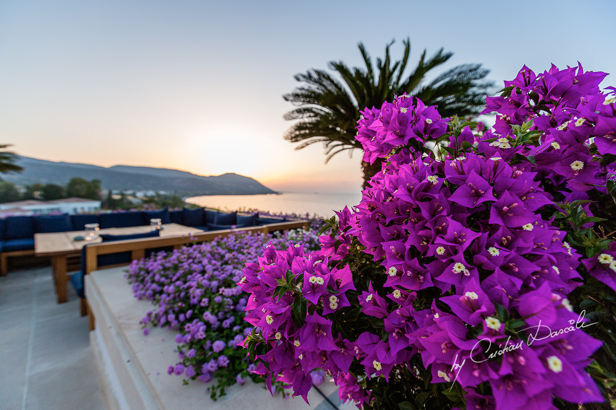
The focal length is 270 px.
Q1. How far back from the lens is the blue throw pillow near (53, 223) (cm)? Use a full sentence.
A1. Seen from the camera, the blue throw pillow near (53, 223) lies at a depth of 363.9 centimeters.

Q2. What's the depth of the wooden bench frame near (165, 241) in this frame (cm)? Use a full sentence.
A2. Seen from the camera, the wooden bench frame near (165, 241) lies at a depth of 221.5 centimeters.

